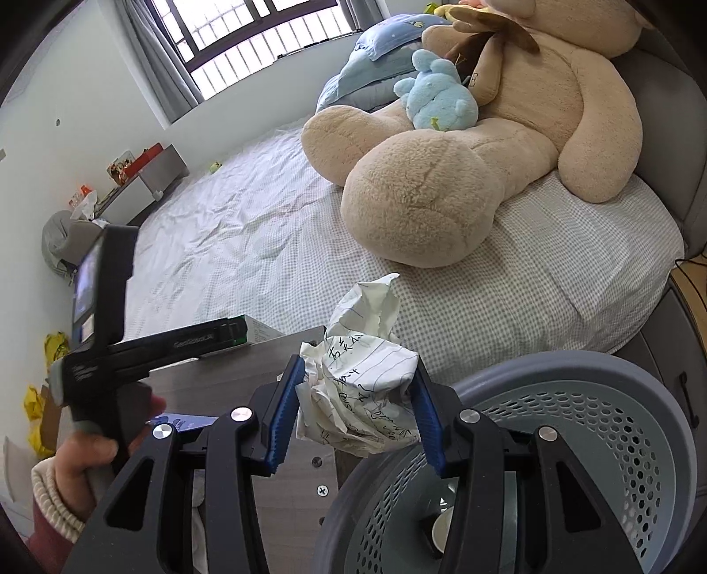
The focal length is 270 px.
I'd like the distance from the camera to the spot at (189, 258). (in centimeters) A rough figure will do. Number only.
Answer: 63
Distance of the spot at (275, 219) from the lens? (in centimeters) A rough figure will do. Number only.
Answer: 59
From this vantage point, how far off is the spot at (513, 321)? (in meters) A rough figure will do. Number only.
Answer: 0.30
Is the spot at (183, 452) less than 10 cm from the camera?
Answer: Yep.
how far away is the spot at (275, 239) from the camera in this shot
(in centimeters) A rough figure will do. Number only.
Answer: 54
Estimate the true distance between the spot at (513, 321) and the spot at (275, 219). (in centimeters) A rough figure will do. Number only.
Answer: 52
